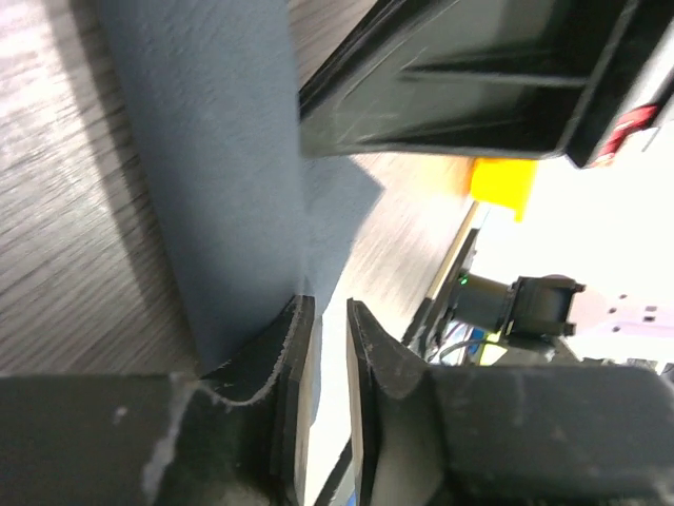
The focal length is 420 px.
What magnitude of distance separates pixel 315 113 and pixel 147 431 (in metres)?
0.099

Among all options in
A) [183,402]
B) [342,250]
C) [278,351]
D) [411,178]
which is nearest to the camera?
[183,402]

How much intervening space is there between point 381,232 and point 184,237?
0.499 ft

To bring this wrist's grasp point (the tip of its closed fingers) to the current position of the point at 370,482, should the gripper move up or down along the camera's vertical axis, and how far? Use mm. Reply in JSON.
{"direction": "down", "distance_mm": 25}

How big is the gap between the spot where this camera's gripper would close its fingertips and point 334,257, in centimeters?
3.9

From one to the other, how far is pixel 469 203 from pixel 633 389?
47.0cm

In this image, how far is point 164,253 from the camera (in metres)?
0.100

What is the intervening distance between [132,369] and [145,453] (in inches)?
3.19

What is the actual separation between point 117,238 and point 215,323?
3.8 centimetres

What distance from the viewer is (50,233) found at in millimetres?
75

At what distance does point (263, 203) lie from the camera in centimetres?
10.9

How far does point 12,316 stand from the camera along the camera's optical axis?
73 millimetres

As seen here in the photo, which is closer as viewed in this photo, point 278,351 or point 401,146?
point 278,351

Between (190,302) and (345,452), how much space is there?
25.2 centimetres

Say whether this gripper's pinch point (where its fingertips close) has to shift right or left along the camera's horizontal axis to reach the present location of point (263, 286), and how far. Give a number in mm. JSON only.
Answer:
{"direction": "left", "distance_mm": 18}

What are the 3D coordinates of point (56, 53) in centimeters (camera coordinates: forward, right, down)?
(6.7, -4.6, -3.3)

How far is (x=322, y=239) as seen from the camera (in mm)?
167

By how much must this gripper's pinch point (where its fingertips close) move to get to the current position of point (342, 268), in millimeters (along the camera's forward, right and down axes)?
(47, 6, -12)

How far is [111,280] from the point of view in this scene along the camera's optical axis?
0.089 meters

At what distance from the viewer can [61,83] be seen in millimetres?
69

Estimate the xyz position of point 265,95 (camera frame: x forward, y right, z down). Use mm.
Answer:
(99, -17, -38)

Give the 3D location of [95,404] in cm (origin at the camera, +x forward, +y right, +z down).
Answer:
(3.2, -1.9, 1.2)

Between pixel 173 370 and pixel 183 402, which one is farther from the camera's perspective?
pixel 173 370

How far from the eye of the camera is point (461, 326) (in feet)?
1.753

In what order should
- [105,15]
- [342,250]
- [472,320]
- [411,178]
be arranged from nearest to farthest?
[105,15]
[342,250]
[411,178]
[472,320]

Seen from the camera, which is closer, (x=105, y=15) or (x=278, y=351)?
(x=105, y=15)

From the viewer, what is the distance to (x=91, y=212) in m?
0.080
